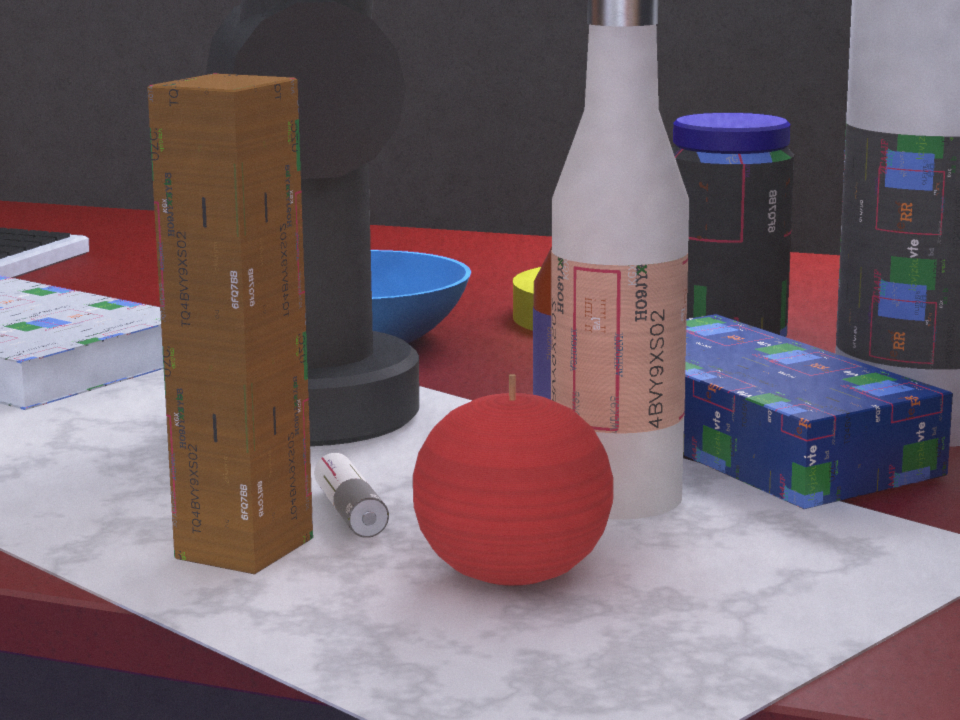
1. So how far away from us is the box at (232, 316) in this picture?
70.6 cm
2. Which of the bottle at (623, 266) and the spot at pixel (101, 704) is the camera farther from?
The spot at pixel (101, 704)
3. what depth is the battery at (351, 495) at
77.5 cm
4. Say the depth of the spot at pixel (27, 680).
170.0 cm
5. How far would I have to move to get from the battery at (351, 495) to the box at (232, 316) in a straight line?
11.1 cm
6. how far away is the spot at pixel (954, 157) from the camera in this shot
85.2 cm
7. Between the spot at pixel (910, 414) and the spot at pixel (407, 640), which is nearer the lens?
The spot at pixel (407, 640)
